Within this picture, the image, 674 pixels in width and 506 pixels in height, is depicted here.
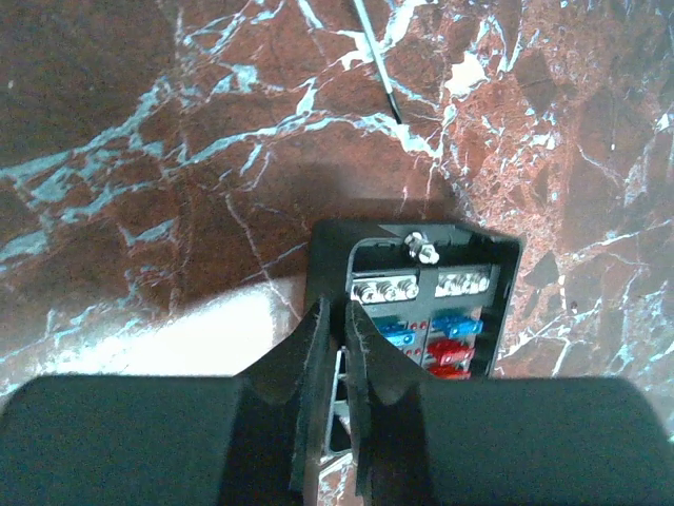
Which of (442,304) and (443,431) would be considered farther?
(442,304)

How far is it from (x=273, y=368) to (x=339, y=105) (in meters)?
0.103

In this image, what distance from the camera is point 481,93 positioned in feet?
0.596

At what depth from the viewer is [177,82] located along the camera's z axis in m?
0.126

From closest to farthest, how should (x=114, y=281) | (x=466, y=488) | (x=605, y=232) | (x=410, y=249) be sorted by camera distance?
(x=466, y=488) < (x=114, y=281) < (x=410, y=249) < (x=605, y=232)

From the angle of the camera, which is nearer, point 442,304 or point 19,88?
point 19,88

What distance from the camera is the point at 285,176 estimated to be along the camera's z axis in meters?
0.151

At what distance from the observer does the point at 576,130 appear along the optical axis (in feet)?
0.718

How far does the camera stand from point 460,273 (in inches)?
6.76

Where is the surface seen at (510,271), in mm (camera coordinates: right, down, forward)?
(75, 7, 179)

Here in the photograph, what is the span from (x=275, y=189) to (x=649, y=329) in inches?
13.45

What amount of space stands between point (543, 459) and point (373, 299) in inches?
4.88

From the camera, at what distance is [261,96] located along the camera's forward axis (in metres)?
0.138

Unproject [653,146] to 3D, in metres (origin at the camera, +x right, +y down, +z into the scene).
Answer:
(0.199, -0.068, 0.257)

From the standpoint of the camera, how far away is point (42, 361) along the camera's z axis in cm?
13.1

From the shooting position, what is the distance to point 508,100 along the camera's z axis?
7.49 inches

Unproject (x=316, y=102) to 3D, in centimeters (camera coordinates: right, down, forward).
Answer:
(-0.8, -5.5, 14.8)

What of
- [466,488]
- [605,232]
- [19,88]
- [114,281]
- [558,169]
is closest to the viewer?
[466,488]

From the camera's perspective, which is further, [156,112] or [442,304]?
[442,304]

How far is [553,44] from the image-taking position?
0.634 ft

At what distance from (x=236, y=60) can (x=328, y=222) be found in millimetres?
63

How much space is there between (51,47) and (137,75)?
21 millimetres

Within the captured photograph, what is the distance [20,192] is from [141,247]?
3.5cm
